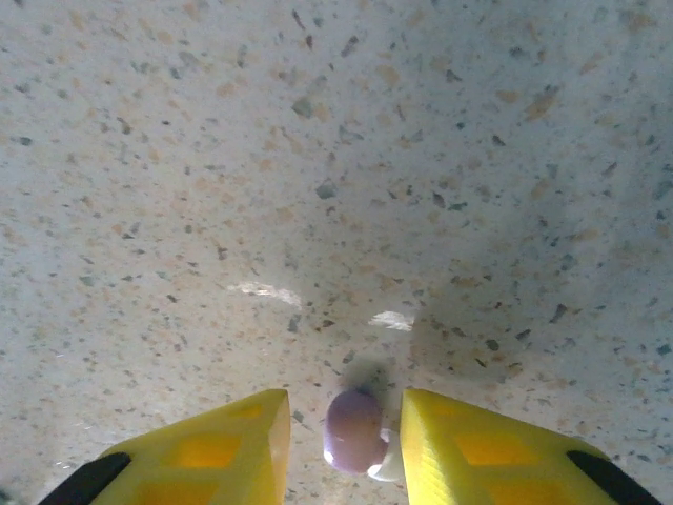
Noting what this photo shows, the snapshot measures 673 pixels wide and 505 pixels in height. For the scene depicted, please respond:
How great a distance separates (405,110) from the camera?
0.077 meters

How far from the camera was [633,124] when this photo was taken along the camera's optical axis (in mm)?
69

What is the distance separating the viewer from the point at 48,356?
13.6cm

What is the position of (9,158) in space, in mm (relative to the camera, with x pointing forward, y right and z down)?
(105, -84, -25)

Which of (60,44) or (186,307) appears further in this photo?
(186,307)

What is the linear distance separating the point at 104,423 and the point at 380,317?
11.3 centimetres

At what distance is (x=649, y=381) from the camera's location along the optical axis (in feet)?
0.285

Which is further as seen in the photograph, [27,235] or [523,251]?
[27,235]

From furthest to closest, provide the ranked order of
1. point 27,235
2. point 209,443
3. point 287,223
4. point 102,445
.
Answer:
1. point 102,445
2. point 27,235
3. point 287,223
4. point 209,443

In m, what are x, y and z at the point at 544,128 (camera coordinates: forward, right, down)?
(0.072, 0.036, -0.023)

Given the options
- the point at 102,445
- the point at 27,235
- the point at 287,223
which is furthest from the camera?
the point at 102,445

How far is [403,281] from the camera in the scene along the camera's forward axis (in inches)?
3.61

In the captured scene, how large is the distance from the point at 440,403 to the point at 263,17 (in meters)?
0.081

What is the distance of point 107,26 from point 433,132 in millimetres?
70

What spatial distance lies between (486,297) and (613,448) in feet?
0.165

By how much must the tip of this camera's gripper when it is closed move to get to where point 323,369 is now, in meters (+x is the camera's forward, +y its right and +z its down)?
(0.015, -0.005, -0.005)

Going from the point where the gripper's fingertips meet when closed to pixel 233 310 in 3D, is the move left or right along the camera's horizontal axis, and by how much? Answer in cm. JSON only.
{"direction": "left", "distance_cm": 2.9}

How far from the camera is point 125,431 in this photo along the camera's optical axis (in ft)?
0.469

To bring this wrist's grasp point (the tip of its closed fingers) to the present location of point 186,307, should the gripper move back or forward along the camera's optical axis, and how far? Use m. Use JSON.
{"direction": "forward", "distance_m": 0.018}

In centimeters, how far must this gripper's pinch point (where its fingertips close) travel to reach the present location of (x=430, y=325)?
2.7

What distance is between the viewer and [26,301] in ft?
0.416

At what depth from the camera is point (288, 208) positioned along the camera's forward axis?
0.299 ft

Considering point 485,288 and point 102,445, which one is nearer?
point 485,288

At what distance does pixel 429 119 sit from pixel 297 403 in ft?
0.271

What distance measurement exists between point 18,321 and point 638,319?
0.172m

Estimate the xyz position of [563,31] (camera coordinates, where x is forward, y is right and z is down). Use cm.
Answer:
(6.6, 3.6, -3.6)

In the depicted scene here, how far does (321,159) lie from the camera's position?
0.277 ft
